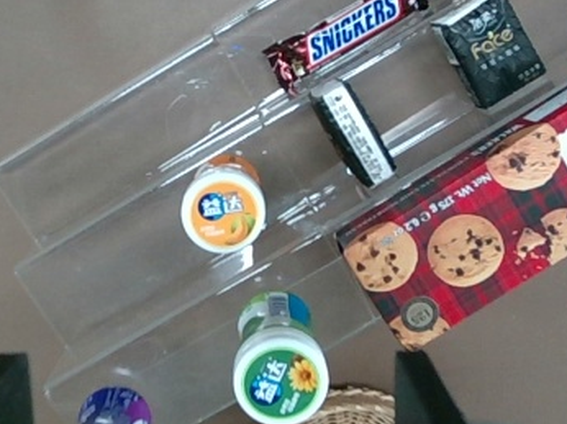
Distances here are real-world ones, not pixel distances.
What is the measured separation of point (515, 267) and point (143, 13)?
0.362m

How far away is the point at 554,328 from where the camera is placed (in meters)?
0.632

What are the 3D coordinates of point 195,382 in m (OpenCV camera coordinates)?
(-0.070, 0.134, 0.532)

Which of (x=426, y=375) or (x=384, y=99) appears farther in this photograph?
(x=384, y=99)

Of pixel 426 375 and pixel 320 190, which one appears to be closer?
pixel 426 375

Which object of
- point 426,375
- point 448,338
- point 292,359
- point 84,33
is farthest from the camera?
point 448,338

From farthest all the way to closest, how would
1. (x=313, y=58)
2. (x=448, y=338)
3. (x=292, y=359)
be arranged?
(x=448, y=338) > (x=313, y=58) > (x=292, y=359)

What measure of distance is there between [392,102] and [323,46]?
0.518ft

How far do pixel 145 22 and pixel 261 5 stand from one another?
10.3 centimetres

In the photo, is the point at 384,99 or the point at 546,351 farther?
the point at 546,351

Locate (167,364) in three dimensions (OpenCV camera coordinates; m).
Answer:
(-0.090, 0.118, 0.520)

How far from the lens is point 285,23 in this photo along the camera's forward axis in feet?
1.820

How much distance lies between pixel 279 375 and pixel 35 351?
13.23 inches

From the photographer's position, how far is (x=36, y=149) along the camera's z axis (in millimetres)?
568

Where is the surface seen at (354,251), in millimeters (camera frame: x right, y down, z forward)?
(46, 25, 425)

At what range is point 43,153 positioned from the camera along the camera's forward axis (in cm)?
56.9

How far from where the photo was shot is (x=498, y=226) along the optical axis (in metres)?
0.413

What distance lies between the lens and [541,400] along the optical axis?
654 millimetres

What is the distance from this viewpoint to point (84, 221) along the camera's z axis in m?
0.584

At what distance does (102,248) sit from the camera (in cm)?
59.1

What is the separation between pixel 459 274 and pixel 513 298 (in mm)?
228

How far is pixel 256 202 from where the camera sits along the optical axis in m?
0.395

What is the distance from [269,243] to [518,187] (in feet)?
0.654
